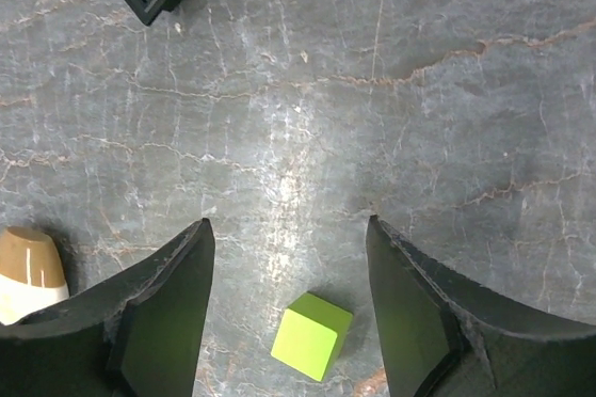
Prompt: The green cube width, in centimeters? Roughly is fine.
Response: 3

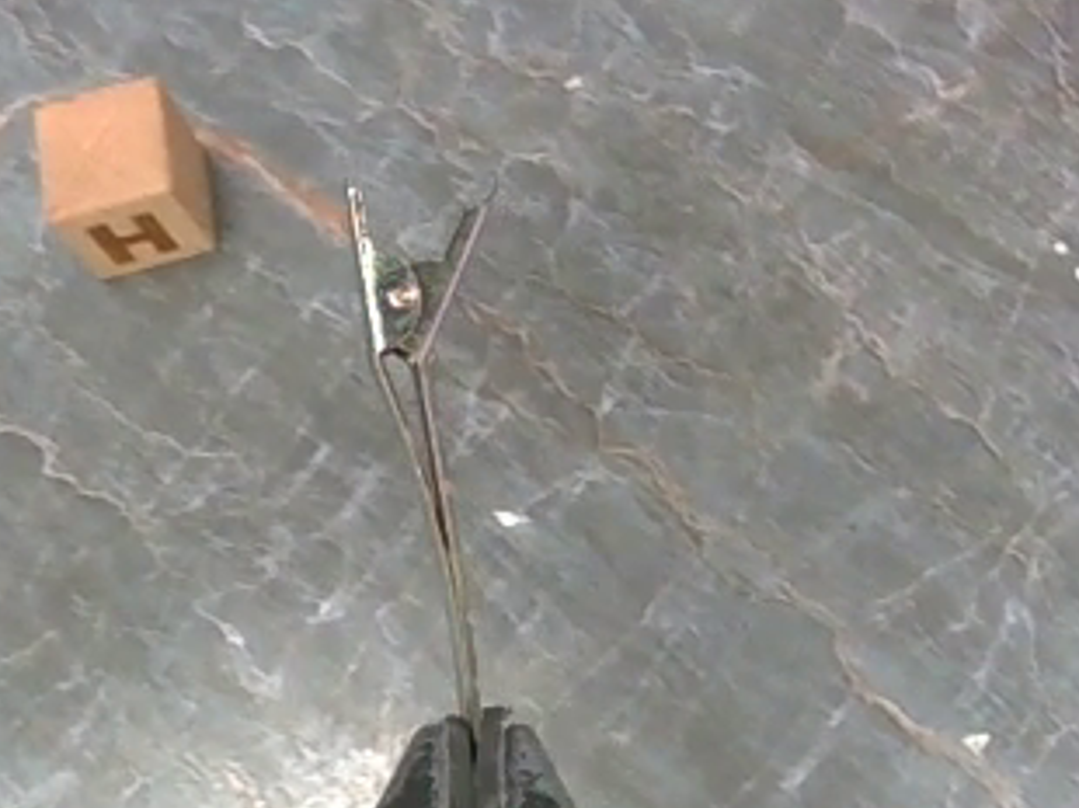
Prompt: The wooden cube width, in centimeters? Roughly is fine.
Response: 4

